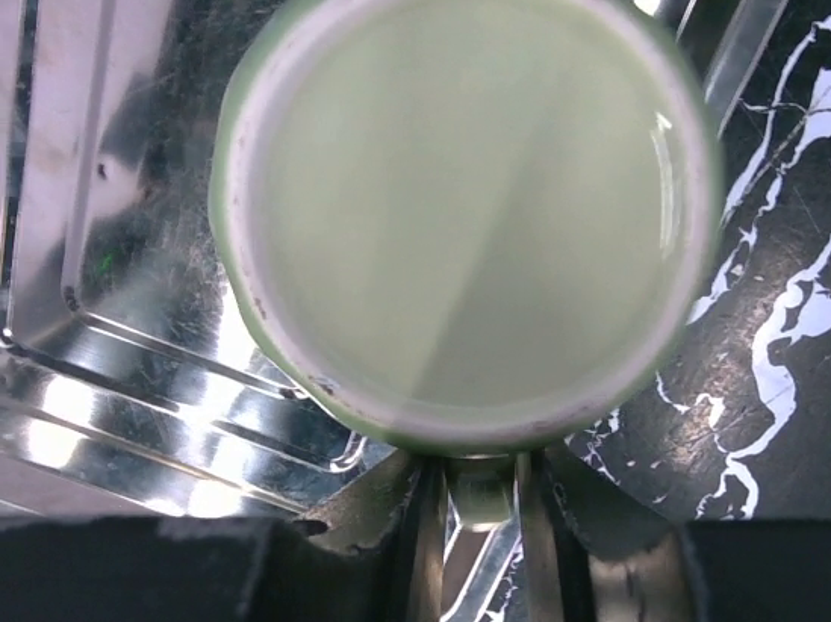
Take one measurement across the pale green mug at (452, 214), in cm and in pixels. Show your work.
Real size ~ 7.6 cm
Endpoints: (211, 214), (718, 214)
Size in the image = 718 - 211 = 507 px
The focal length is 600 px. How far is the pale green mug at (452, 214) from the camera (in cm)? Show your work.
Depth = focal length * real size / size in the image = 600 * 7.6 / 507 = 9.0 cm
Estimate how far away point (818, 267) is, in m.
0.180
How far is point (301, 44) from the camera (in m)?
0.080
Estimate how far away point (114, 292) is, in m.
0.194
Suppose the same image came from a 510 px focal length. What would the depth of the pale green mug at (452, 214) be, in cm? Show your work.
Depth = focal length * real size / size in the image = 510 * 7.6 / 507 = 7.6 cm
